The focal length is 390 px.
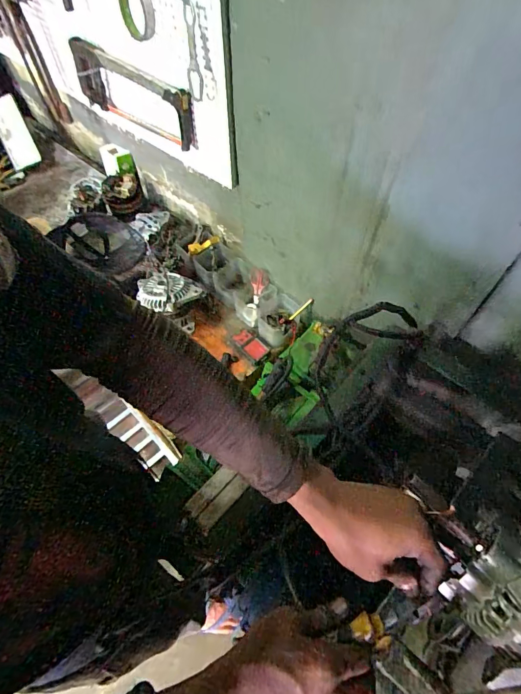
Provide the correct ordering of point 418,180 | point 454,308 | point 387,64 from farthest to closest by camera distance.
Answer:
point 454,308 > point 418,180 > point 387,64

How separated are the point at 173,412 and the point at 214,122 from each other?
715mm

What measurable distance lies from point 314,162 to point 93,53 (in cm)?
60.3

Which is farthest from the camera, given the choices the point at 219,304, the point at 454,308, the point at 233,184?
the point at 219,304

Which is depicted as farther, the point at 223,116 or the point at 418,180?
the point at 223,116

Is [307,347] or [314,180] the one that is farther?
[307,347]

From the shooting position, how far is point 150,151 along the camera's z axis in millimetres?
1120

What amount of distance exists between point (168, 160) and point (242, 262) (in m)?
0.349

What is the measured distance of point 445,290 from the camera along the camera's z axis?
71.6cm

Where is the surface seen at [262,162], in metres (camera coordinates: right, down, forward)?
(0.004, -0.405, 0.860)

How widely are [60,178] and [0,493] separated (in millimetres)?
1181

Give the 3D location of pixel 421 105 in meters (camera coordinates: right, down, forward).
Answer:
(0.238, -0.356, 0.578)

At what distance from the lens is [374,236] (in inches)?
28.17

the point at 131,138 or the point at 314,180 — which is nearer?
the point at 314,180

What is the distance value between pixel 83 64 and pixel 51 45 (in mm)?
186

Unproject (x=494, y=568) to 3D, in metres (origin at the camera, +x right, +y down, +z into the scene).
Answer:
(0.233, 0.220, 0.389)

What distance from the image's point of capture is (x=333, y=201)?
76.4 centimetres

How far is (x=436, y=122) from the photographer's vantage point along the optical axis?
1.914ft

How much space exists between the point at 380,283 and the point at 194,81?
535 millimetres

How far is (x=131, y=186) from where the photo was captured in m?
1.187

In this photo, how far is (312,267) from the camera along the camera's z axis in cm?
92.1

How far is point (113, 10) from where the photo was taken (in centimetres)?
77.8

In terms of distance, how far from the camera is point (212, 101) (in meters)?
0.792
